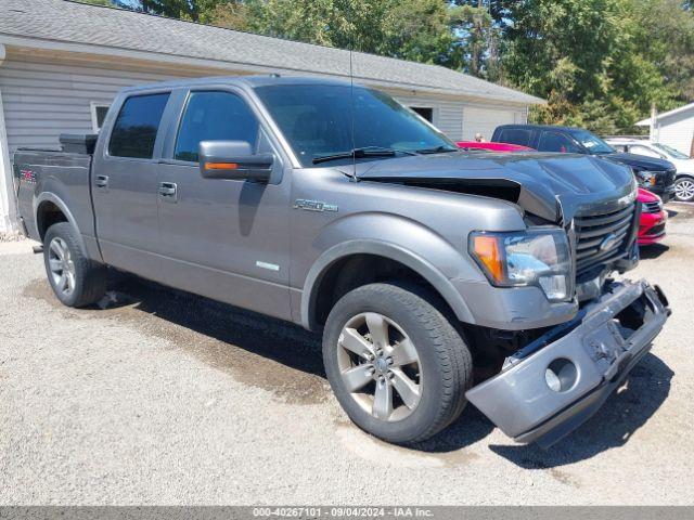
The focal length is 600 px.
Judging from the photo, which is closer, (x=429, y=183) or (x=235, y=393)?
(x=429, y=183)

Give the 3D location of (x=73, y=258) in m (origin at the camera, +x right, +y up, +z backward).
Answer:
(-2.50, 0.01, -5.50)

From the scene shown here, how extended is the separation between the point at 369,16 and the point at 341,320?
31.9 metres

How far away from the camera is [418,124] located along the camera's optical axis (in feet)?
15.0

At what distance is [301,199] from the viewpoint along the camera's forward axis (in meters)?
3.50

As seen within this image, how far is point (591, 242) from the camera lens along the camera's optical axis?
129 inches

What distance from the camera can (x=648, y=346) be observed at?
3.40 metres

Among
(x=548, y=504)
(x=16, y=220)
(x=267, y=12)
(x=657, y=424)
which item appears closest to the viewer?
(x=548, y=504)

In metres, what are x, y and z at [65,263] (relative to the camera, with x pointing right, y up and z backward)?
(-2.68, -0.04, -5.73)

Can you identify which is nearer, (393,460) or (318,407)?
(393,460)

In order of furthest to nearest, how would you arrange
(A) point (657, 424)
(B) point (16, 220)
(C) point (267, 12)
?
(C) point (267, 12) → (B) point (16, 220) → (A) point (657, 424)

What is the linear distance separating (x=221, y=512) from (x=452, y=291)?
4.87 feet

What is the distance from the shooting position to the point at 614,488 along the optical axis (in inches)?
114

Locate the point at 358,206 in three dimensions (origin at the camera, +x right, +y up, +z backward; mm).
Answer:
(61, 287, -3223)

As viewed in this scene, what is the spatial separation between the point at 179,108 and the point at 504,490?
3.34 m

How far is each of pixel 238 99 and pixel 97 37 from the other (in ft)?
26.3

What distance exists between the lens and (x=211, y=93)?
166 inches

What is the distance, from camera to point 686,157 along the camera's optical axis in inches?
611

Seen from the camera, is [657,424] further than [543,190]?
Yes

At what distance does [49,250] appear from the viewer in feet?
19.4

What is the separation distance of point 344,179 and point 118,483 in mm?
1978

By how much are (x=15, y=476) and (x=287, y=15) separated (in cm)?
3288

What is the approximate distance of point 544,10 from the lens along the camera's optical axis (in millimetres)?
33375
